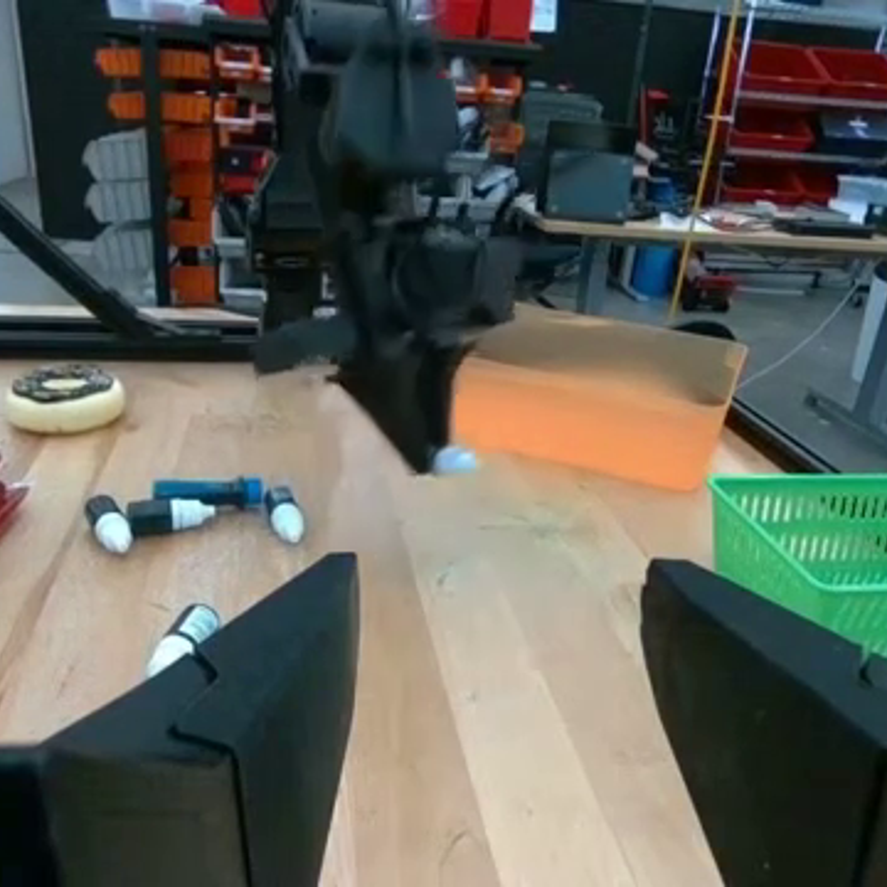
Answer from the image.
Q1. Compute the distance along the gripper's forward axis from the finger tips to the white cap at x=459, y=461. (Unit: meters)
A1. Roughly 0.361m

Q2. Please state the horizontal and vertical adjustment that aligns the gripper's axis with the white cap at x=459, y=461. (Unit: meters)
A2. Right: 0.013m, down: 0.124m

